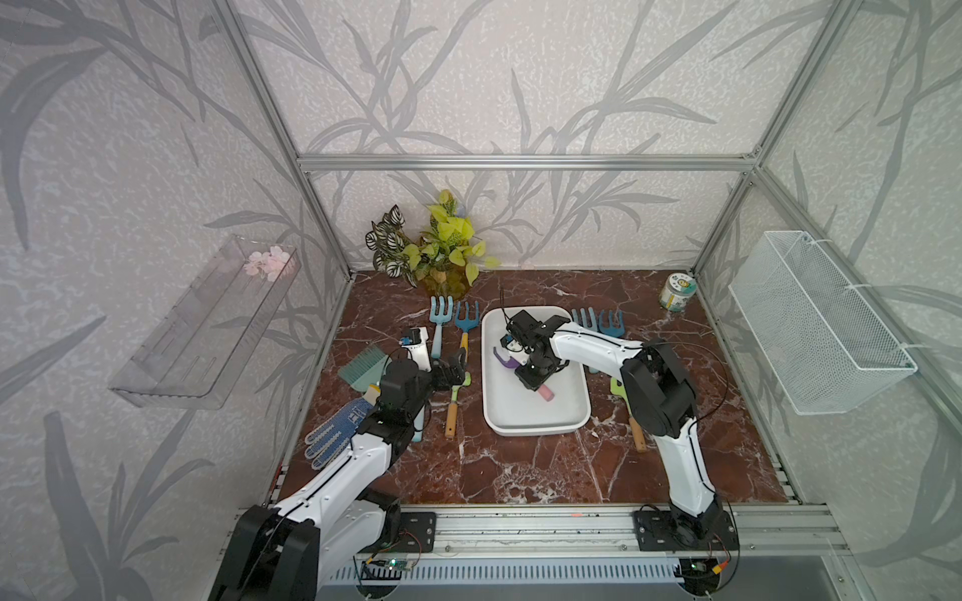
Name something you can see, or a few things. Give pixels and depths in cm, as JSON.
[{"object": "pink artificial flowers", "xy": [270, 264], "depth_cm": 78.1}, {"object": "potted plant amber vase", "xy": [442, 257], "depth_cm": 102.5}]
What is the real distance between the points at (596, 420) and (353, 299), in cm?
80.5
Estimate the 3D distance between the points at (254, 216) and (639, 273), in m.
1.09
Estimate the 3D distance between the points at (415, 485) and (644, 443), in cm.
52.4
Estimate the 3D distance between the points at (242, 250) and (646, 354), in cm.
83.4
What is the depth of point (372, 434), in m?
0.60
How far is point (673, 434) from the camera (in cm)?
55.9
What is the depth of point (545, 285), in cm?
118.7
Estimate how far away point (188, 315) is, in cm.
66.5
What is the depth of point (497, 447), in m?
0.87
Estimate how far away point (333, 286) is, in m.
1.21
